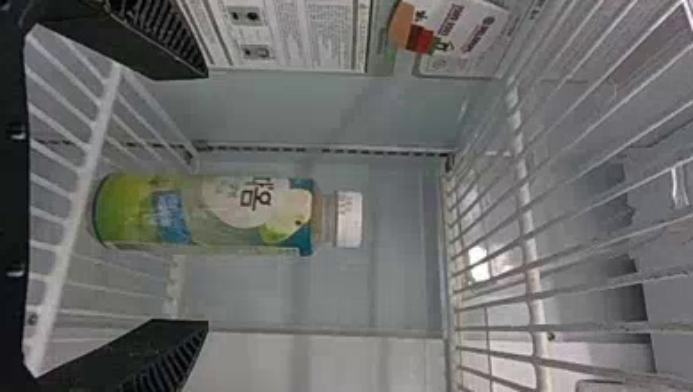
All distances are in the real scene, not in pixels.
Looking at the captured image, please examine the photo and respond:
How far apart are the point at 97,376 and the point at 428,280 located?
1.111 feet

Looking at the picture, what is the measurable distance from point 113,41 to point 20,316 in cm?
10.1

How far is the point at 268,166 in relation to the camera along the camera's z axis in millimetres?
442

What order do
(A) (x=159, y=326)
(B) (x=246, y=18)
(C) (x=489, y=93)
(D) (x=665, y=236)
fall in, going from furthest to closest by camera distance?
(D) (x=665, y=236), (C) (x=489, y=93), (B) (x=246, y=18), (A) (x=159, y=326)

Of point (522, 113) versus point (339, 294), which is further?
point (339, 294)

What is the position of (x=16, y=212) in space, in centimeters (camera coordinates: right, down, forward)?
(-6.5, 0.3, 7.6)

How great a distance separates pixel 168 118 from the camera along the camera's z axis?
35.8 cm

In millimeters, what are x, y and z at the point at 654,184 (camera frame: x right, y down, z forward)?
(308, -12, 377)

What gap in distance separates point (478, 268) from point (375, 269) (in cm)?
11.4

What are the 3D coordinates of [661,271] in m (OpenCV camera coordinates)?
(0.105, 0.025, 0.125)

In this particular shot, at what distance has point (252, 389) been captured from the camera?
1.195 ft

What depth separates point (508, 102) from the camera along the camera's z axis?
0.262 metres

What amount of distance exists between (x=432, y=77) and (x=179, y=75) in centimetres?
18.9

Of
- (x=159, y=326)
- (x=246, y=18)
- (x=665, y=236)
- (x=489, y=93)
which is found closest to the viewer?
(x=159, y=326)

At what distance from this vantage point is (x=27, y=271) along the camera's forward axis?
79mm

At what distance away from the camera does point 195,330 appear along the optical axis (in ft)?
0.531

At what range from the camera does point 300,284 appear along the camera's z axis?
412 mm

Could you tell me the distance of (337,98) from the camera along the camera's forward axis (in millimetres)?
330

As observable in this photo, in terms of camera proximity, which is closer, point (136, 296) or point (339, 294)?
point (136, 296)

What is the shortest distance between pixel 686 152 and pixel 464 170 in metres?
0.247

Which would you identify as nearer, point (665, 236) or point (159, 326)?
point (159, 326)

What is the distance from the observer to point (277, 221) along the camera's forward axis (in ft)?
0.825

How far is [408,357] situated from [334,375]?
0.074 metres
